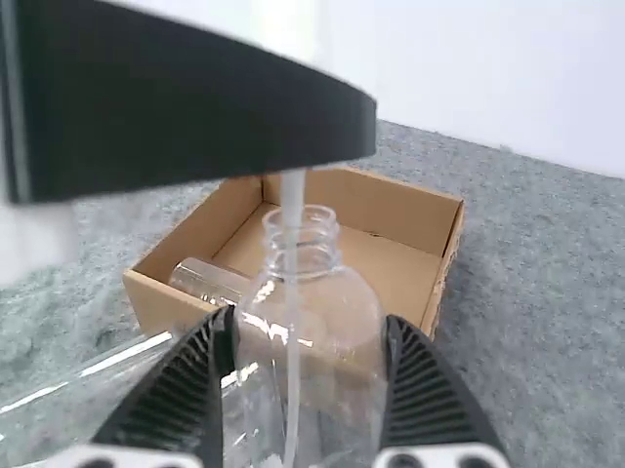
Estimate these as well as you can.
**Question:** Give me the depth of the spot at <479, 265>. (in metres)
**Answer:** Somewhere near 0.321 m.

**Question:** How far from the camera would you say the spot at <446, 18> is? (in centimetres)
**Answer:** Estimated at 39.6 cm.

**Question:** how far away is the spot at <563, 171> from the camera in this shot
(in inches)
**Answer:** The depth is 16.2 in.

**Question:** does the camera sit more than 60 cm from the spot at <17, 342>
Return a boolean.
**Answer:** False

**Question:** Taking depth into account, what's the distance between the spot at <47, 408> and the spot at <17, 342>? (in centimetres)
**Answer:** Around 6.7 cm.

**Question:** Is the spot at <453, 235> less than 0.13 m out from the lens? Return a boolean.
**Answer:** False

